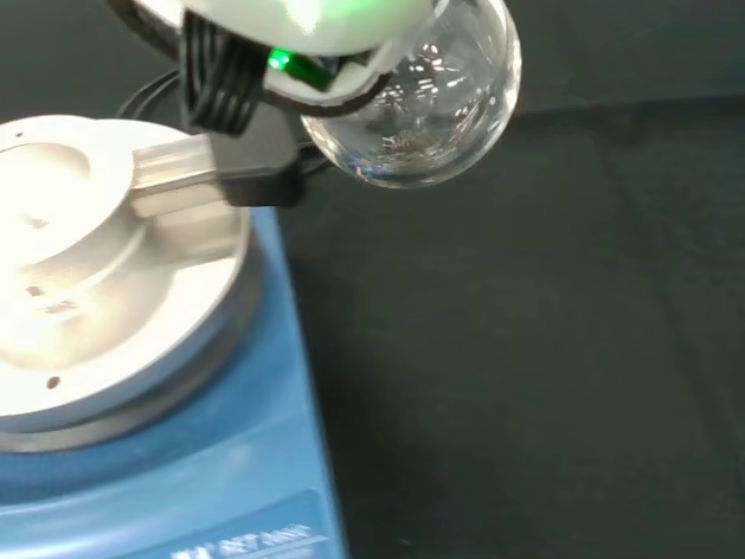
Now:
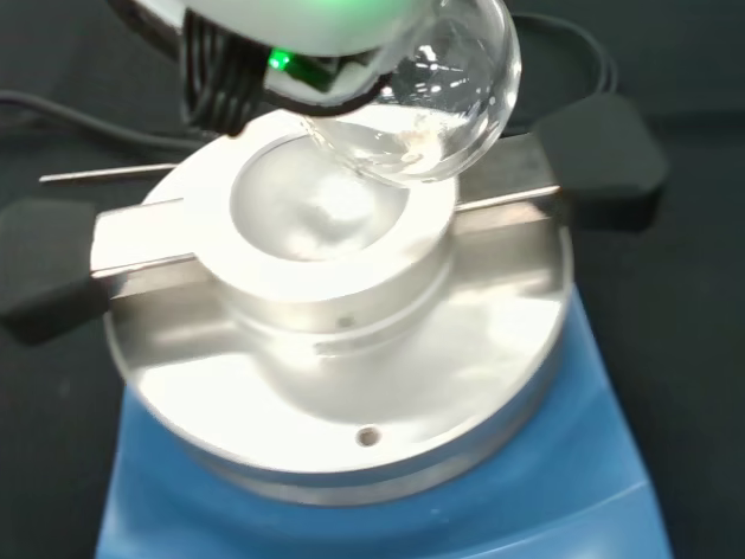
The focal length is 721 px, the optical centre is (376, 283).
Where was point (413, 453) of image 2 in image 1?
[92, 391]
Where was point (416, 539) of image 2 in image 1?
[115, 470]
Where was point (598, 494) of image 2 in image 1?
[271, 418]
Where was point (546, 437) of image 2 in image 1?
[238, 380]
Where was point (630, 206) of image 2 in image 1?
[274, 183]
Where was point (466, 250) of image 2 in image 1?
[158, 230]
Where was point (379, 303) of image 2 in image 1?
[63, 272]
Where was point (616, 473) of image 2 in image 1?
[288, 400]
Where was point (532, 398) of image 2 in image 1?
[216, 346]
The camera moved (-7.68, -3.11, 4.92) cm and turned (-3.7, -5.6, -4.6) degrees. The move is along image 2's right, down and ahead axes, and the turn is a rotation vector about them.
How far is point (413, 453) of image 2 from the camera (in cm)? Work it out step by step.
Match in image 1: (92, 391)
Lens distortion: small
Without the rotation = (92, 391) rotated by (3.7, 5.6, 4.6) degrees = (167, 322)
Parallax in x = 167 - 413 = -246 px
Pixels from centre = 167 - 376 = -209 px
Depth = (focal length * move right - pixels from centre * move ahead) / parallax = (721 * (-7.68) - (-209) * 4.92) / (-246) = (-5537.28 - (-1028.28)) / (-246) = -4509 / (-246) = 18.3 cm
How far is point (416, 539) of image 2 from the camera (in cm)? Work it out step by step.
Match in image 1: (115, 470)
Lens distortion: small
Without the rotation = (115, 470) rotated by (3.7, 5.6, 4.6) degrees = (184, 399)
Parallax in x = 184 - 416 = -232 px
Pixels from centre = 184 - 376 = -192 px
Depth = (focal length * move right - pixels from centre * move ahead) / parallax = (721 * (-7.68) - (-192) * 4.92) / (-232) = (-5537.28 - (-944.64)) / (-232) = -4592.64 / (-232) = 19.8 cm
